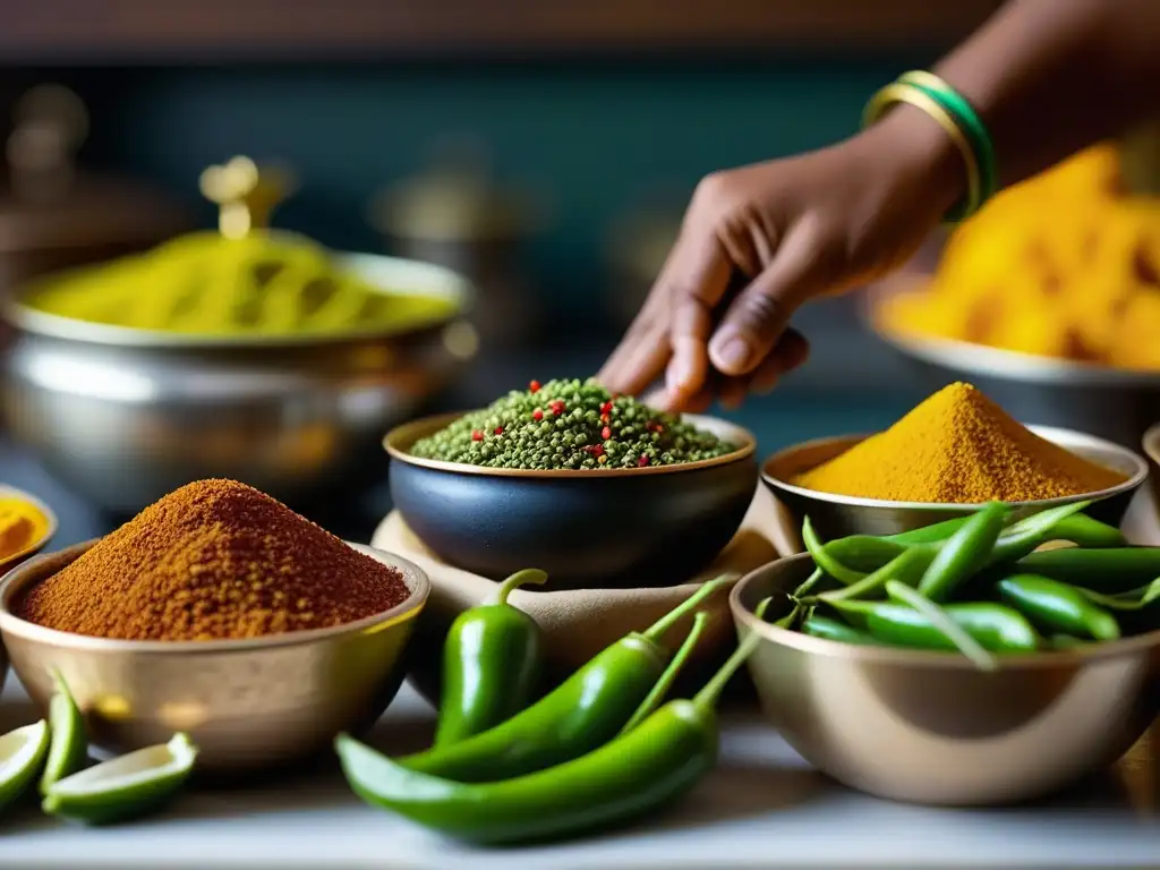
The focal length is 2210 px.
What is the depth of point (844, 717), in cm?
74.5
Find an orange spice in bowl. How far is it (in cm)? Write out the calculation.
Location: (213, 574)
Edges: (18, 602), (394, 571)
Span in the image = sqrt((394 - 18)**2 + (602 - 571)**2) = 377 px
Physical span ~ 13.5 cm
Distance from the camera = focal length * physical span / span in the image = 2210 * 13.5 / 377 = 79.1 cm
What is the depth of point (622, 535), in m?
0.846
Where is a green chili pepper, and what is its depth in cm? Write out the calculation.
Location: (562, 784)
Edges: (364, 799), (715, 742)
Span in the image = sqrt((715 - 364)**2 + (799 - 742)**2) = 356 px
Physical span ~ 11.8 cm
Distance from the camera = focal length * physical span / span in the image = 2210 * 11.8 / 356 = 73.3 cm
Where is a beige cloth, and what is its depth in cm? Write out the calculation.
Location: (590, 608)
Edges: (427, 605), (792, 548)
Span in the image = sqrt((792 - 427)**2 + (605 - 548)**2) = 369 px
Physical span ~ 14.2 cm
Distance from the camera = focal length * physical span / span in the image = 2210 * 14.2 / 369 = 85.0 cm
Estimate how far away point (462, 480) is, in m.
0.852
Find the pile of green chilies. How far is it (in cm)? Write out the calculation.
Location: (551, 733)
Edges: (349, 782), (753, 646)
Span in the image = sqrt((753 - 349)**2 + (782 - 646)**2) = 426 px
Physical span ~ 14.5 cm
Distance from the camera = focal length * physical span / span in the image = 2210 * 14.5 / 426 = 75.2 cm
